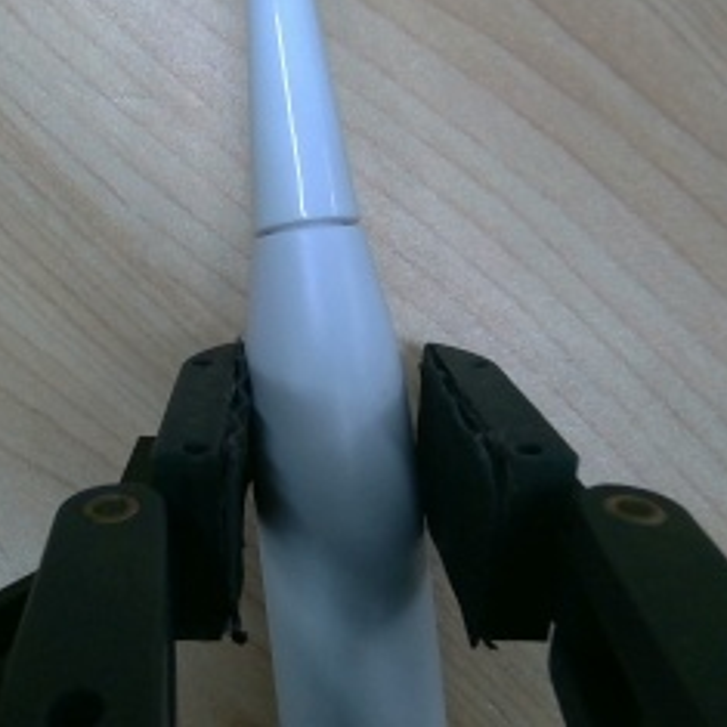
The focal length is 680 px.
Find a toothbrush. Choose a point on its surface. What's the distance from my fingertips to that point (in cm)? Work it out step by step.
Where the fingertips would meet: pixel (330, 394), depth ≈ 11.2 cm
Toothbrush: pixel (348, 595), depth ≈ 8.2 cm
Forward = object depth - fingertip depth = 8.2 - 11.2 = -3.0 cm
Right of the fingertips ≈ 0.0 cm
Down from the fingertips ≈ 2.3 cm
Straight-line distance = √(forward² + right² + down²) = √((-3.0)² + 0.0² + 2.3²) = 3.8 cm
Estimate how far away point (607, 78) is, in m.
0.110
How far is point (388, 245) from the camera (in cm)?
11.2
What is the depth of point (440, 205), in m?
0.111
